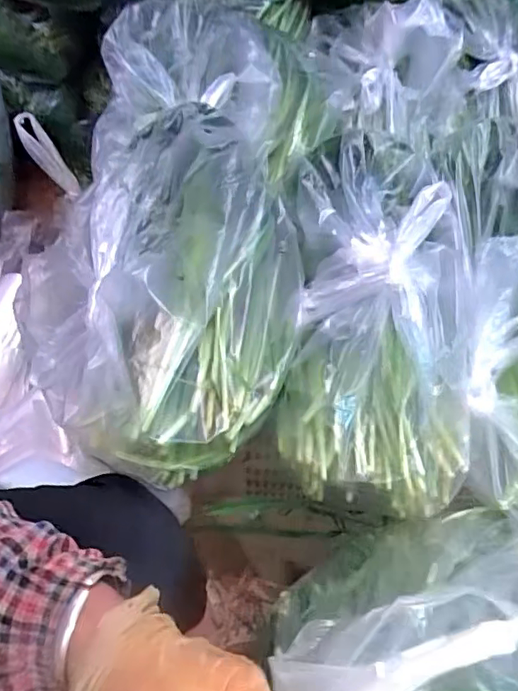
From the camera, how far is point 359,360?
1.349ft

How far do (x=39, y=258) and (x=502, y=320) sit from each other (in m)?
0.390

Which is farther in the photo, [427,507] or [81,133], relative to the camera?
[81,133]

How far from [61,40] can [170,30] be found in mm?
471

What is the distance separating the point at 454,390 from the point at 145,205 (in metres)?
0.331

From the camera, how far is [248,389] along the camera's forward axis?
1.370 ft

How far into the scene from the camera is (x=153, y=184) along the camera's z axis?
54.1cm

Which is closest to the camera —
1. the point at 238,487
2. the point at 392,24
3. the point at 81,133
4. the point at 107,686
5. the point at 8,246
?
the point at 107,686

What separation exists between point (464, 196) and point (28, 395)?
25.70 inches

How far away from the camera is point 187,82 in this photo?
664mm

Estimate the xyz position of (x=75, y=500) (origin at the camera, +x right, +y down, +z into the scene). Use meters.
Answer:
(-0.132, 0.112, 0.403)

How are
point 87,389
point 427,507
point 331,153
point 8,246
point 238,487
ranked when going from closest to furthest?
point 427,507 < point 87,389 < point 331,153 < point 238,487 < point 8,246

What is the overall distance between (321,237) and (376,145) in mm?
138

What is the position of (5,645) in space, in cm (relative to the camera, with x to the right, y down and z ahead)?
(-12.1, 14.3, 26.6)

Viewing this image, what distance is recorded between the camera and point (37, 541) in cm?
30.3

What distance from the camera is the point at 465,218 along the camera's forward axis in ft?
1.644

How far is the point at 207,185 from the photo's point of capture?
1.639 ft

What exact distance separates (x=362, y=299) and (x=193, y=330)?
13.3 centimetres

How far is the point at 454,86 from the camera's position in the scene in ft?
2.157

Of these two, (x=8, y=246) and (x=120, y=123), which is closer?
(x=120, y=123)

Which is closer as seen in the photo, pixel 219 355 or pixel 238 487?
pixel 219 355

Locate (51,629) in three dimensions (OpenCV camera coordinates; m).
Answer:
(-0.099, 0.135, 0.266)

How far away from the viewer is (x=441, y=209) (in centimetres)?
46.6
